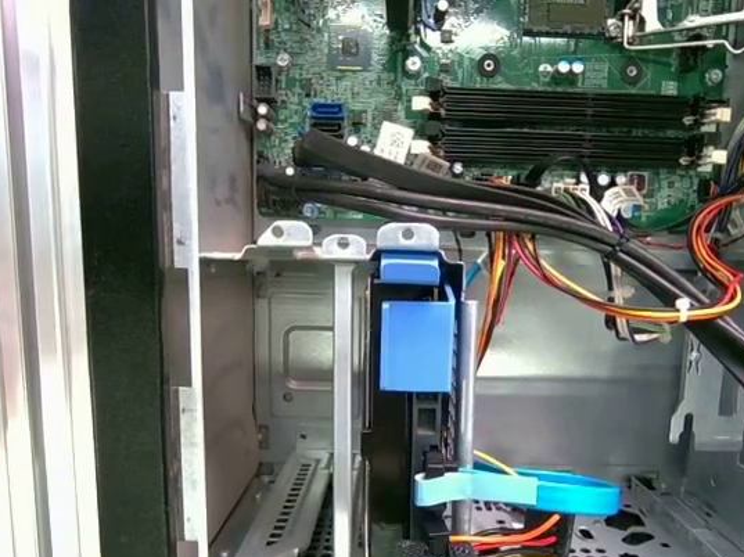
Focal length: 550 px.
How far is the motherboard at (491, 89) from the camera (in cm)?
28.0
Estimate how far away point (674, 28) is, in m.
0.271
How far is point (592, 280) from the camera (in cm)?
31.6
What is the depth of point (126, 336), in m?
0.139
